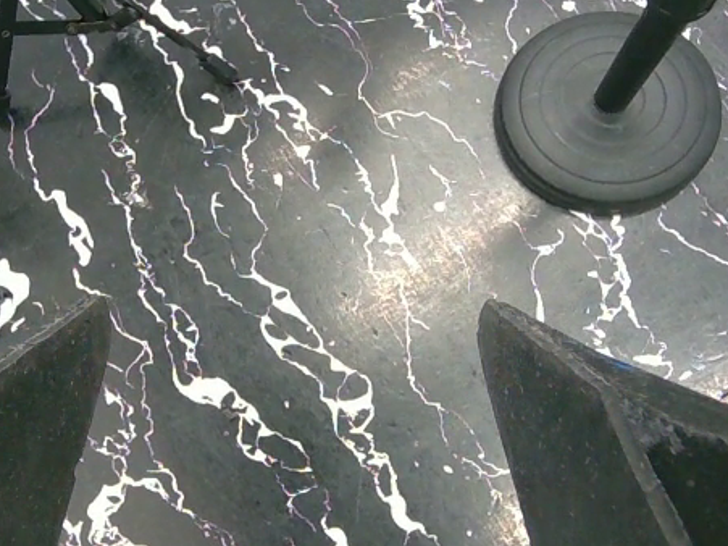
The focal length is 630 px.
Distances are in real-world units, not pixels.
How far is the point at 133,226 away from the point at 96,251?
0.086 feet

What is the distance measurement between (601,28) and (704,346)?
0.552 ft

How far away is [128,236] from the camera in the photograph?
354mm

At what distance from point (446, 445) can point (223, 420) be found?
114 mm

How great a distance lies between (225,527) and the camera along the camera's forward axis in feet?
1.055

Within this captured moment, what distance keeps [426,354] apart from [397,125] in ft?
0.414

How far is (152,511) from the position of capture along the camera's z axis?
0.326 metres

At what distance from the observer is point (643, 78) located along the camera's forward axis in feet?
0.942

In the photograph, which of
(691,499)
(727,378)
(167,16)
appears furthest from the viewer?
(167,16)

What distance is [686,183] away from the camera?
327 millimetres

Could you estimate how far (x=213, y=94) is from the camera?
0.366m

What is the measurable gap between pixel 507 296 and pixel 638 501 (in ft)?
0.814

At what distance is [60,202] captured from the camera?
36.2 centimetres

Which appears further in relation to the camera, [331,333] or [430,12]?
[430,12]

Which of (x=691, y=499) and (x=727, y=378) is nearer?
(x=691, y=499)

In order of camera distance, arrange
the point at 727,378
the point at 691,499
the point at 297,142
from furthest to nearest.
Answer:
1. the point at 297,142
2. the point at 727,378
3. the point at 691,499

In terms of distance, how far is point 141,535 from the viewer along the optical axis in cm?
32.4

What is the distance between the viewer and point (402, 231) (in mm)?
342

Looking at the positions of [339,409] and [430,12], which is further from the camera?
[430,12]

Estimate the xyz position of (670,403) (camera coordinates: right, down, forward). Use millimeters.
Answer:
(42, 18, 91)

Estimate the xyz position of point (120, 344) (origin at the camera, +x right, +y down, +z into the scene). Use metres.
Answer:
(-0.136, 0.040, 0.343)

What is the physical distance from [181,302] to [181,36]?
0.152 meters

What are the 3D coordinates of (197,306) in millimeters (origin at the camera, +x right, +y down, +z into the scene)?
(-92, 18, 344)
